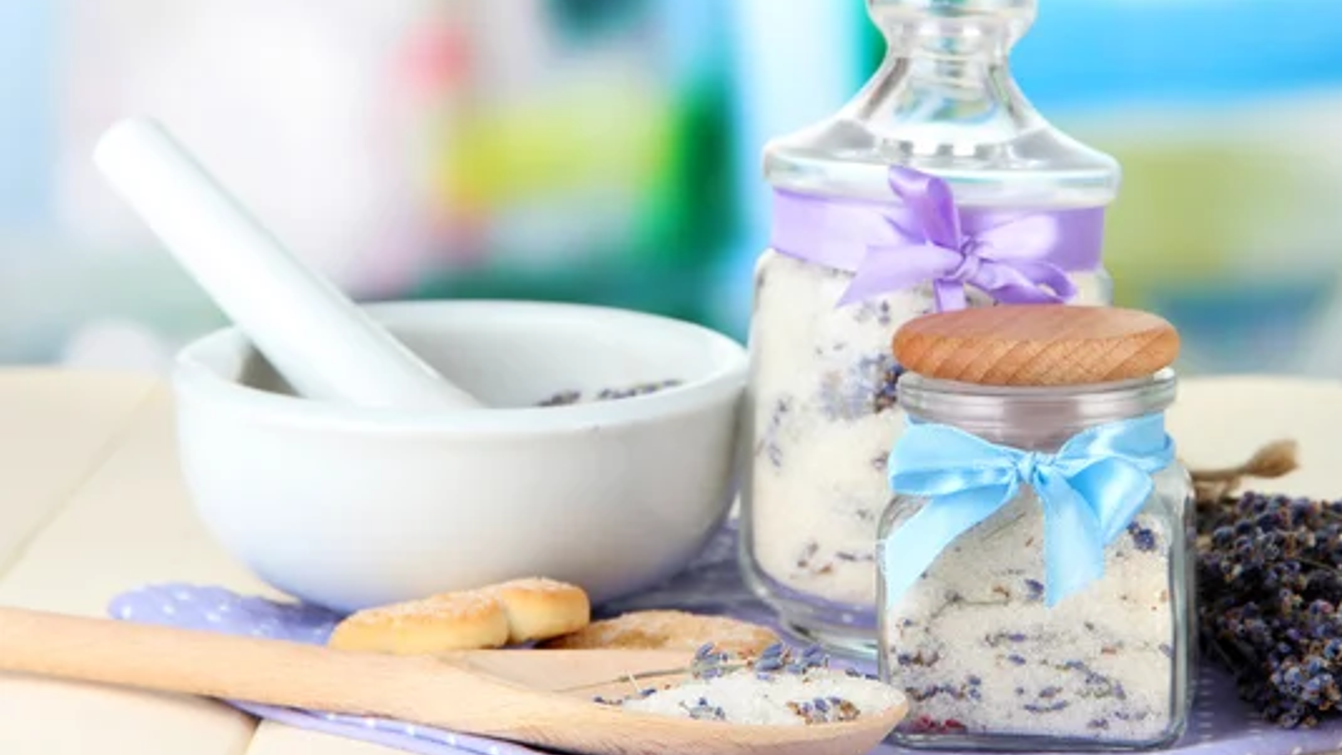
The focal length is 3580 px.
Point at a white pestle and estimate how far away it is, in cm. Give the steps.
Location: (267, 279)
Endpoints: (101, 139), (437, 410)
Size in pixels = √((437 − 101)² + (410 − 139)²) = 432 px
Real size ≈ 10.8 cm
Depth = focal length × real size ÷ size in pixels = 3580 × 10.8 ÷ 432 = 89.5 cm
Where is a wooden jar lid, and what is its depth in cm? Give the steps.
Location: (1037, 344)
Endpoints: (894, 347), (1180, 344)
Size in pixels = √((1180 − 894)² + (347 − 344)²) = 286 px
Real size ≈ 6.2 cm
Depth = focal length × real size ÷ size in pixels = 3580 × 6.2 ÷ 286 = 77.6 cm
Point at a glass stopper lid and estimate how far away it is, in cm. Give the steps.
Location: (946, 99)
Endpoints: (773, 141), (1117, 164)
Size in pixels = √((1117 − 773)² + (164 − 141)²) = 345 px
Real size ≈ 8.2 cm
Depth = focal length × real size ÷ size in pixels = 3580 × 8.2 ÷ 345 = 85.1 cm
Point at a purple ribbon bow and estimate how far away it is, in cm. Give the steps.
Location: (939, 244)
Endpoints: (773, 229), (1099, 257)
Size in pixels = √((1099 − 773)² + (257 − 229)²) = 327 px
Real size ≈ 7.6 cm
Depth = focal length × real size ÷ size in pixels = 3580 × 7.6 ÷ 327 = 83.2 cm
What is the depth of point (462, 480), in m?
0.844
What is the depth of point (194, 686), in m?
0.810
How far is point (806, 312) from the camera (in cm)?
84.4
